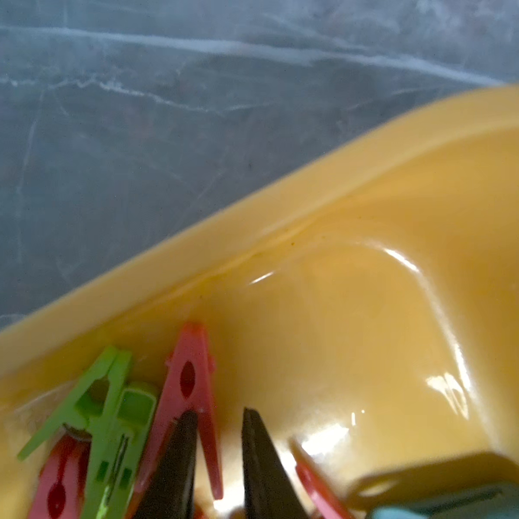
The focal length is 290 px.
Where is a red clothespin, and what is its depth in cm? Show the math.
Location: (58, 500)
Edge pixels: (40, 474), (84, 486)
Size in pixels = sqrt((84 - 40)**2 + (486 - 474)**2) = 46 px
Actual size ~ 1.6 cm
Distance from the camera = focal length * actual size / size in pixels = 290 * 1.6 / 46 = 10.1 cm
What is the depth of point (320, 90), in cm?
10.6
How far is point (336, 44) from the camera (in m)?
0.106
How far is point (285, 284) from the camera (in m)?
0.103
